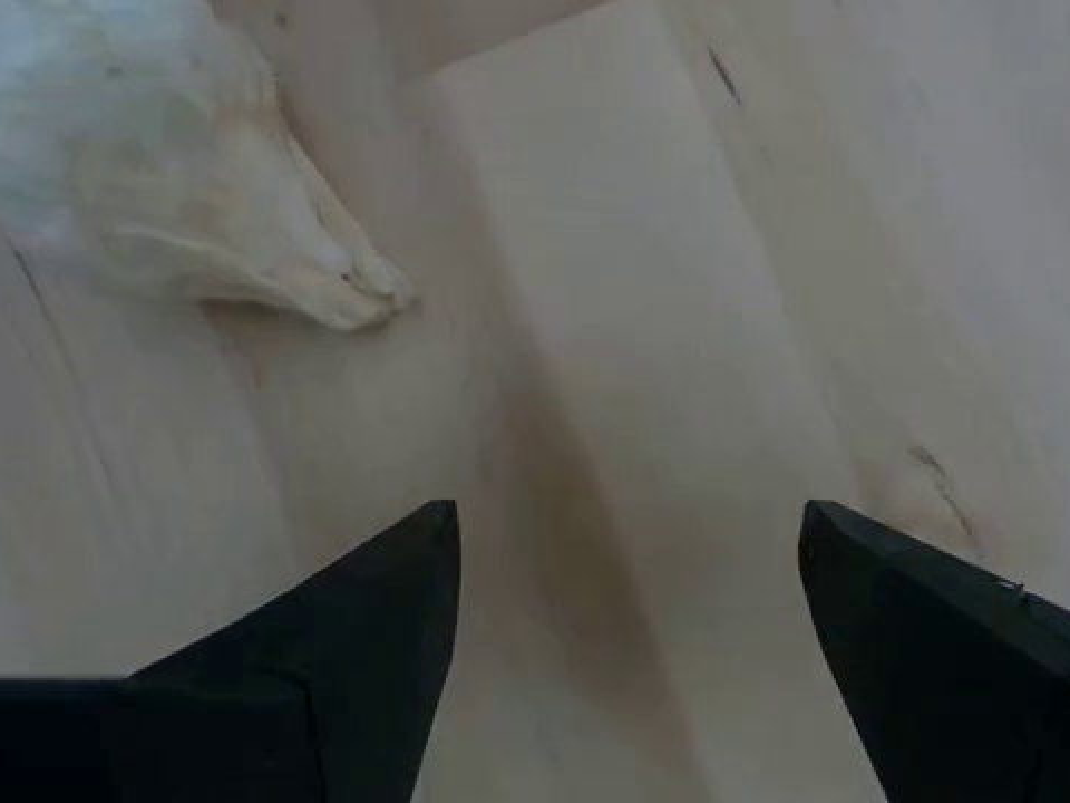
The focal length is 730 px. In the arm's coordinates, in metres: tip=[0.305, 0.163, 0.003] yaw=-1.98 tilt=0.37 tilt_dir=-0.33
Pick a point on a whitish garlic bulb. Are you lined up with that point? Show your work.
Whitish garlic bulb: at (90, 108)
Where the gripper would land: (636, 519)
Gap right in the picture ≈ -0.069 m
Gap up in the picture ≈ 0.054 m
Picture right, in the arm's axes = (cos(yaw), sin(yaw)) = (cos(-1.98), sin(-1.98)) = (-0.398, -0.917)
Picture up, in the arm's axes = (-sin(yaw), cos(yaw)) = (0.917, -0.398)
Move = gap right * picture right + gap up * picture up = -0.069 * (-0.398, -0.917) + 0.054 * (0.917, -0.398) = (0.077, 0.042) m
New position = tip + move = (0.305, 0.163) + (0.077, 0.042) = (0.382, 0.205) m
Length of the move = sqrt(0.077^2 + 0.042^2) = 0.088 m
Lined up (within 0.02 m)? 0.088 >= 0.02, so no
